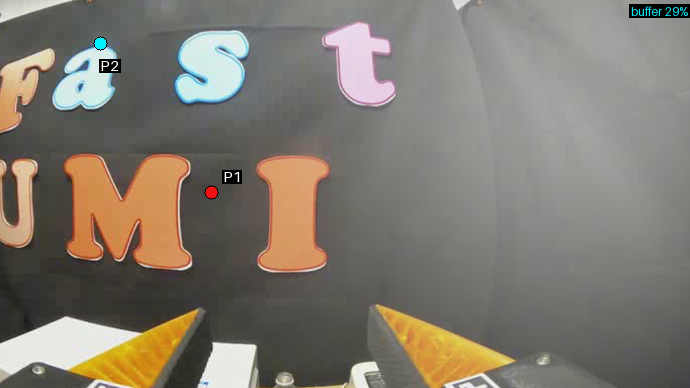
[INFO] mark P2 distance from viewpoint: 61.8 cm
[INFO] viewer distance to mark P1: 66.4 cm
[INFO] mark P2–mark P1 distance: 60.8 cm
